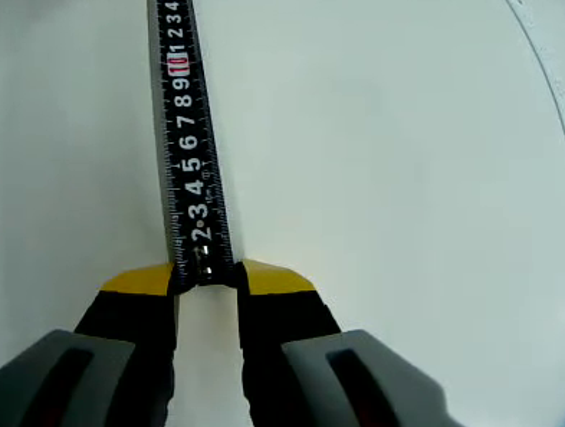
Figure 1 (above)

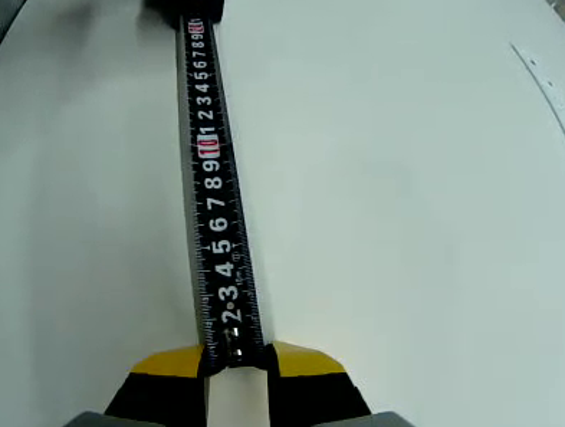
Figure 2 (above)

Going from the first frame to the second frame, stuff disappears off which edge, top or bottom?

bottom

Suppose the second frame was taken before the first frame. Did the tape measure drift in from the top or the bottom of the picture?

the bottom

